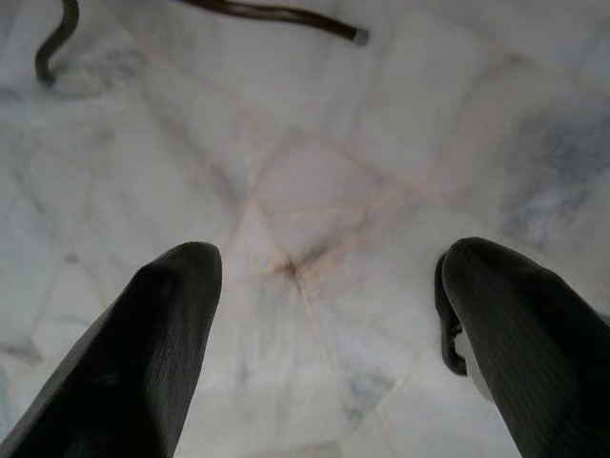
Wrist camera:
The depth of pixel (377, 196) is 65.9 centimetres.
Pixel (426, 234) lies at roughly 64.4 centimetres from the camera.
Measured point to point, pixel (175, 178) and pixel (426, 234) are 48.1 centimetres apart.
